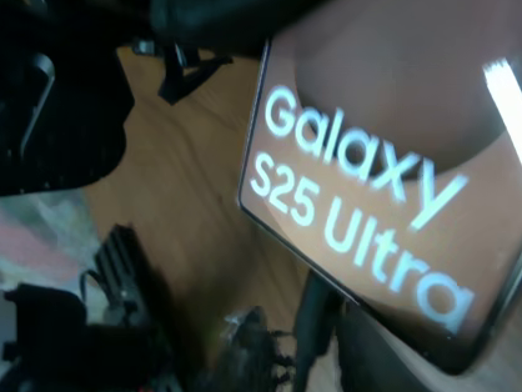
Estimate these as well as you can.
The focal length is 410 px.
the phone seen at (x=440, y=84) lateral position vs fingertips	Right 3 centimetres
